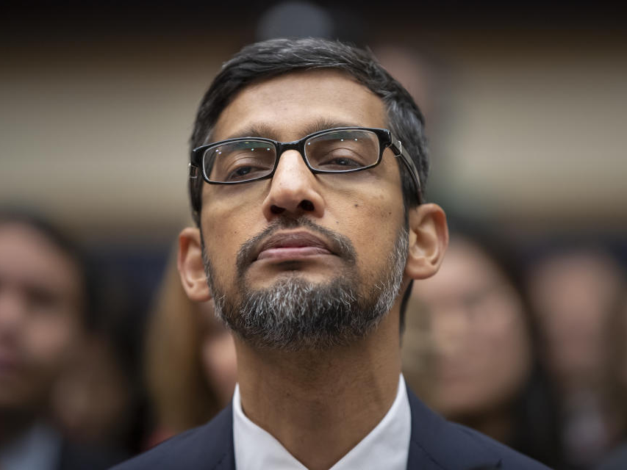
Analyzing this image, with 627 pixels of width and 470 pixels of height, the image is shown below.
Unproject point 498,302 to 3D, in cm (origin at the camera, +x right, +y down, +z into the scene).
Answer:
(100, 36, 437)

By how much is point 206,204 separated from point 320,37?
1.24 meters

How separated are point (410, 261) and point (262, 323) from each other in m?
0.71

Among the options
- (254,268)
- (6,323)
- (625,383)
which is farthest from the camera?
(625,383)

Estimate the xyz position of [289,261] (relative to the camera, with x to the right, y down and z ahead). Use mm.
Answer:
(-80, 89, 2689)

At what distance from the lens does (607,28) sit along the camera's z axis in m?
8.60

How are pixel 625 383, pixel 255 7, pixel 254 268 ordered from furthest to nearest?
pixel 255 7, pixel 625 383, pixel 254 268

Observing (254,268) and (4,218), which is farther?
(4,218)

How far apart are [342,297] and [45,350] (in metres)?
2.03

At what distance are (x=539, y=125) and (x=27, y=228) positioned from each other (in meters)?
6.04

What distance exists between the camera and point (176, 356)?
399 centimetres

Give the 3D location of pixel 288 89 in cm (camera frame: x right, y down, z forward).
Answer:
(-9, -53, 296)

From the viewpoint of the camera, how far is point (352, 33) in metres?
4.47

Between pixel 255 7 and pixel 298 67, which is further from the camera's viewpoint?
pixel 255 7

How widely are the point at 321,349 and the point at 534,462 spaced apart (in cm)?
91

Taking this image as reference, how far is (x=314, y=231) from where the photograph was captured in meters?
2.70

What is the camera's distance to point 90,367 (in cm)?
506

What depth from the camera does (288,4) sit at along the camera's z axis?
501cm

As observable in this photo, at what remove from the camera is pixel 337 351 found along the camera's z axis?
280cm

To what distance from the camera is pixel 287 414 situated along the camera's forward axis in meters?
2.86

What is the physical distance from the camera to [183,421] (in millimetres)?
4032

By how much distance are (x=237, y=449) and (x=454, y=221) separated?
7.25 feet

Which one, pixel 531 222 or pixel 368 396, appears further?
pixel 531 222
